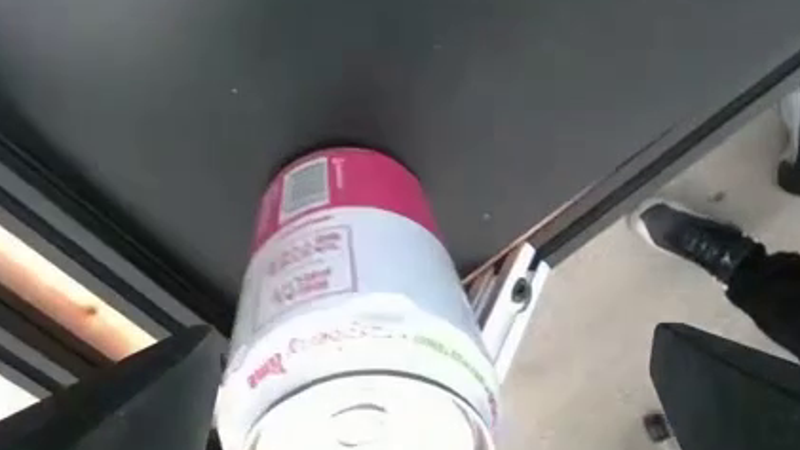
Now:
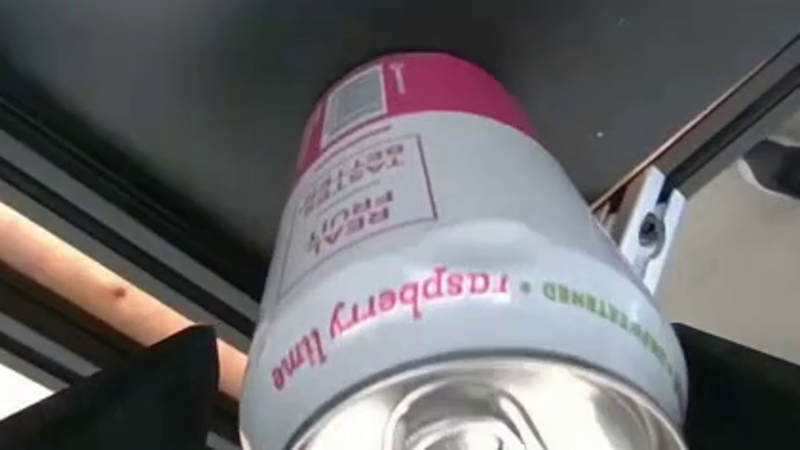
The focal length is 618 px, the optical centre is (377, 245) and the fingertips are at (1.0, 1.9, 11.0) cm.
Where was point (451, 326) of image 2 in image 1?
[358, 356]
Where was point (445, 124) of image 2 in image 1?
[369, 219]
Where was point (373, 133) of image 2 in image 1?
[319, 220]
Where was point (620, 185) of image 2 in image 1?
[502, 254]
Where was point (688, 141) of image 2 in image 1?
[560, 221]
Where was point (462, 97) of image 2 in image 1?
[383, 196]
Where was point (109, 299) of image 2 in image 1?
[81, 315]
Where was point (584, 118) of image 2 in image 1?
[473, 201]
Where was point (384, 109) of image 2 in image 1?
[327, 200]
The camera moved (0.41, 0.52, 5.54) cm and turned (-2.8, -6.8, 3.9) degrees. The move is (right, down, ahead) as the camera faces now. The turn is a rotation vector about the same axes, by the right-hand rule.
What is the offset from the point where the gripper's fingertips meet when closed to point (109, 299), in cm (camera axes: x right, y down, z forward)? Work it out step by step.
In image 1: (81, 315)
Lens distortion: small
Without the rotation = (81, 315) rotated by (2.8, 6.8, -3.9) degrees = (172, 298)
Shift in x = 172 - 109 = 63 px
Pixels from centre = 172 - 377 = -205 px
Depth = (focal length * move right - pixels from centre * move ahead) / shift = (618 * 0.41 - (-205) * 5.54) / 63 = (253.38 - (-1135.7)) / 63 = 1389.08 / 63 = 22.0 cm
Right of the camera = (x - centre x) * depth / focal length = (109 - 377) * 22.0 / 618 = -9.5 cm
Down from the camera = (y - centre y) * depth / focal length = (299 - 245) * 22.0 / 618 = 1.9 cm
From the fingertips = (right, down, depth) - fingertips = (-9.5, 1.9, 22.0) - (1.0, 1.9, 11.0) = (-10.5, 0.0, 11.0) cm
Between the fingers? no
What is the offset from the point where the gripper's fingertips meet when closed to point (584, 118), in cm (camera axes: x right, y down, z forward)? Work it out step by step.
In image 1: (473, 201)
Lens distortion: small
Without the rotation = (473, 201) rotated by (2.8, 6.8, -3.9) degrees = (546, 160)
Shift in y = 160 - 118 = 42 px
Pixels from centre = 160 - 245 = -85 px
Depth = (focal length * move down - pixels from centre * move ahead) / shift = (618 * 0.52 - (-85) * 5.54) / 42 = (321.36 - (-470.9)) / 42 = 792.26 / 42 = 18.9 cm
Right of the camera = (x - centre x) * depth / focal length = (584 - 377) * 18.9 / 618 = 6.3 cm
Down from the camera = (y - centre y) * depth / focal length = (118 - 245) * 18.9 / 618 = -3.9 cm
From the fingertips = (right, down, depth) - fingertips = (6.3, -3.9, 18.9) - (1.0, 1.9, 11.0) = (5.3, -5.8, 7.9) cm
Between the fingers? no
